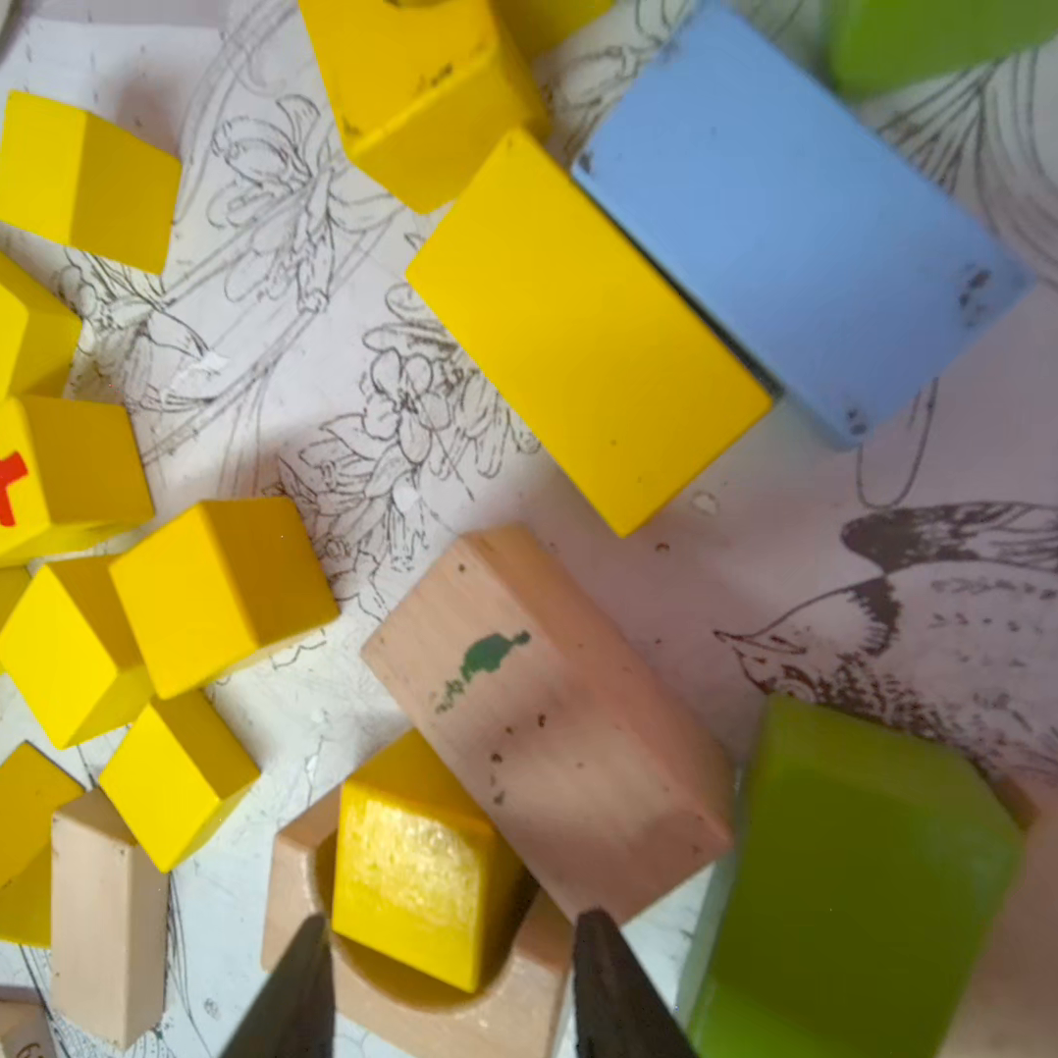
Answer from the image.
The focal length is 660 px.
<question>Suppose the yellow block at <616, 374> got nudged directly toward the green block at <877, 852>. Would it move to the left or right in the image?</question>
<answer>right</answer>
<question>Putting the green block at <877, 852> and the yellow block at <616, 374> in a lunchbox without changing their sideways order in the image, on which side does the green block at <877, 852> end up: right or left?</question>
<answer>right</answer>
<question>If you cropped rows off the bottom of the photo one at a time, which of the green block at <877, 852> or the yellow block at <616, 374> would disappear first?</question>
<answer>the green block</answer>
